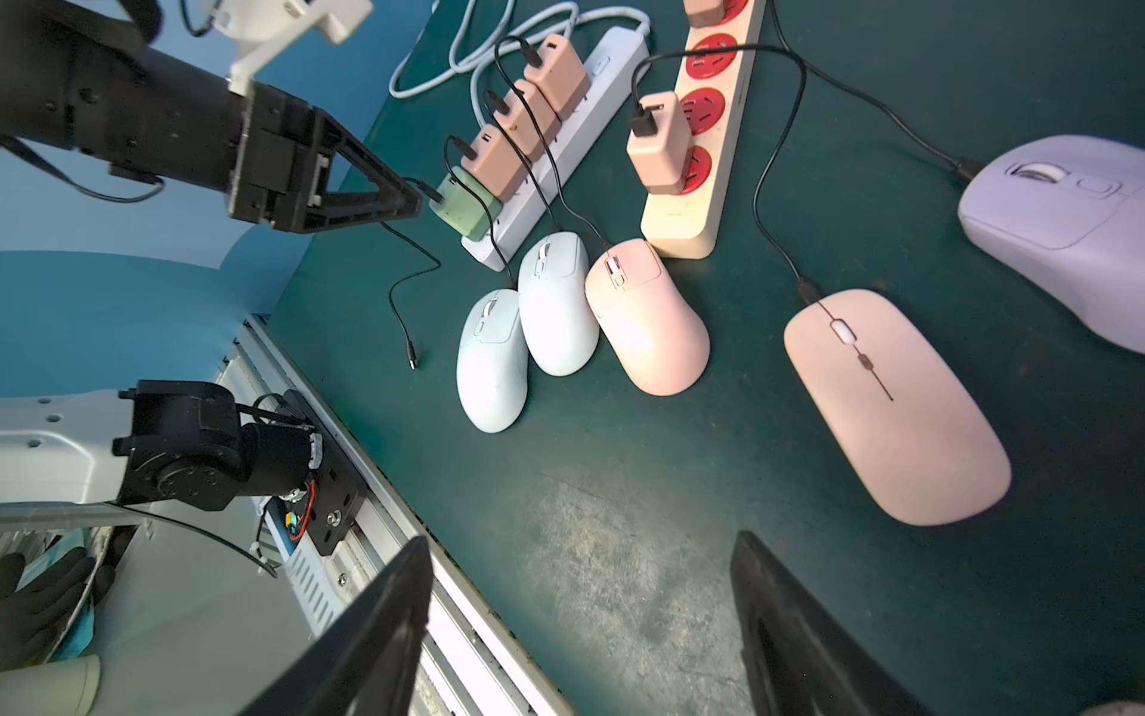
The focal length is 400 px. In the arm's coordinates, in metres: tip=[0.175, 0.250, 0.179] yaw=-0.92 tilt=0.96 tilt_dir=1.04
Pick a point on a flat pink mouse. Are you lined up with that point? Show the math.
Flat pink mouse: at (891, 401)
Where the gripper would land if lowered straight down: (712, 543)
Gap right in the picture ≈ 0.097 m
Gap up in the picture ≈ 0.061 m
Picture right, in the arm's axes = (cos(yaw), sin(yaw)) = (cos(-0.92), sin(-0.92)) = (0.606, -0.796)
Picture up, in the arm's axes = (-sin(yaw), cos(yaw)) = (0.796, 0.606)
Move = gap right × picture right + gap up × picture up = 0.097 × (0.606, -0.796) + 0.061 × (0.796, 0.606) = (0.107, -0.040) m
Target = tip + move = (0.175, 0.250) + (0.107, -0.040) = (0.282, 0.210) m
Distance to move = √(0.107² + (-0.040)²) = 0.114 m
Lined up (within 0.02 m)? 0.114 ≥ 0.02, so no
